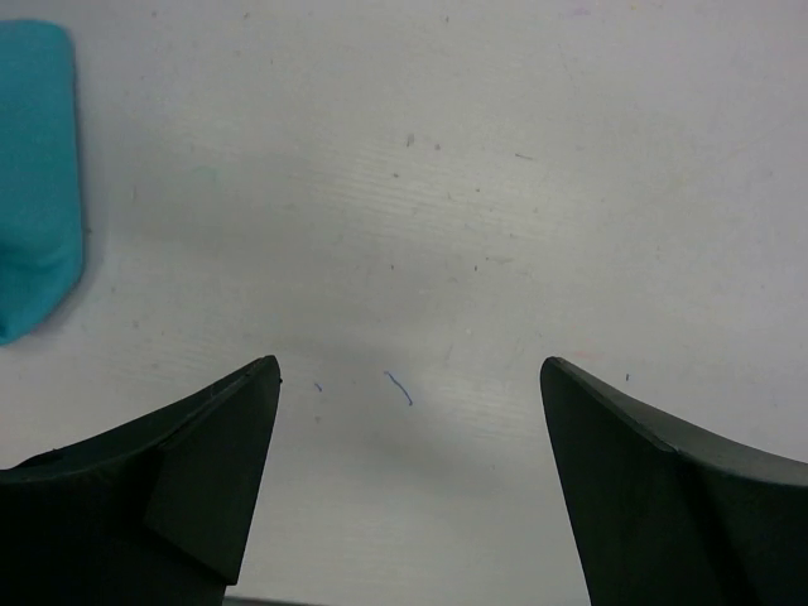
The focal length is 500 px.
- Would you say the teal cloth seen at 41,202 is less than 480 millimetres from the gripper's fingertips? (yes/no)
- yes
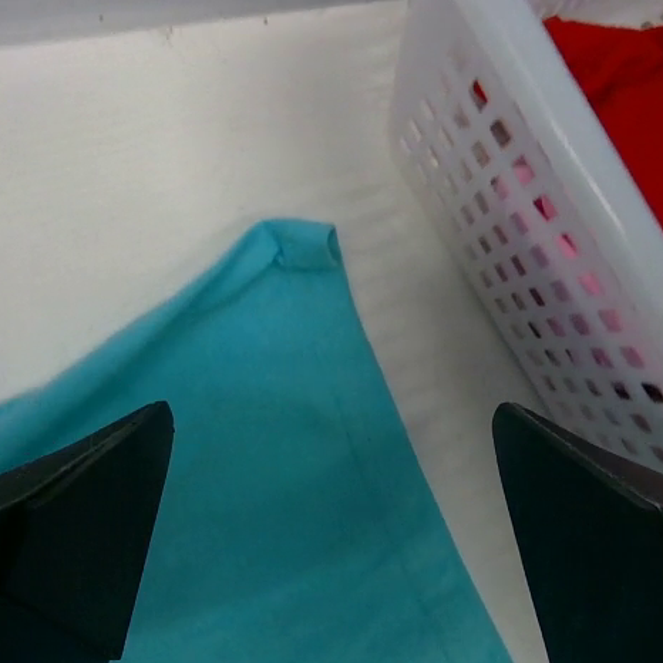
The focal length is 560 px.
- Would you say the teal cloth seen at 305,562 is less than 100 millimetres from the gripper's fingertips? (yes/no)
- yes
